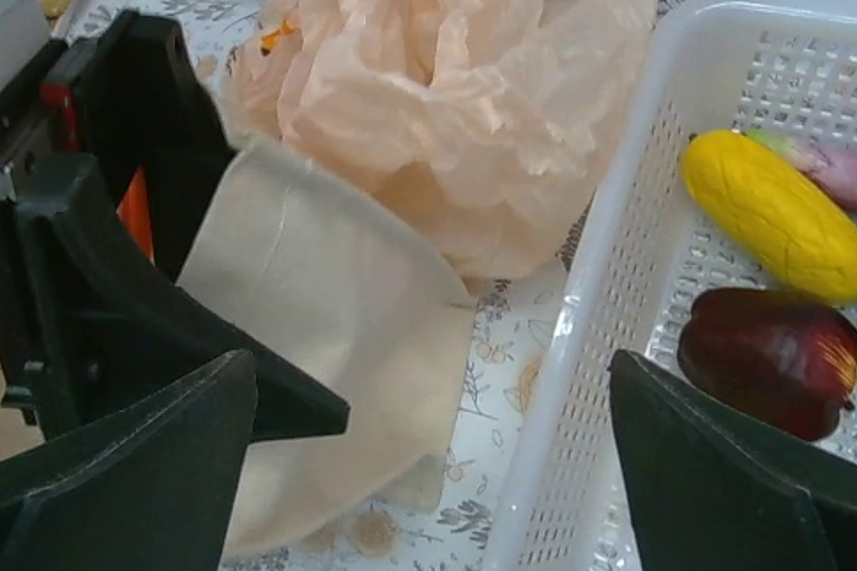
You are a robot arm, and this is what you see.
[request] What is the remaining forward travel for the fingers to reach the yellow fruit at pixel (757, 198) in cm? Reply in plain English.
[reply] The along-axis distance from the fingertips to the yellow fruit at pixel (757, 198) works out to 18.2 cm.
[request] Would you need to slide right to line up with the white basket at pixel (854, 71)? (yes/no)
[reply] Yes
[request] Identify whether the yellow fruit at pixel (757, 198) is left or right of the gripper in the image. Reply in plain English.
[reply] Aligning the TCP with the yellow fruit at pixel (757, 198) requires a shift to the right.
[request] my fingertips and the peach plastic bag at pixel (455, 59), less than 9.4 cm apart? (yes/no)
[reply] No
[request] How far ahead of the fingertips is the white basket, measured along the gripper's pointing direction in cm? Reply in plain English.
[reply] The gripper's remaining advance to be level with the white basket is 21.6 cm.
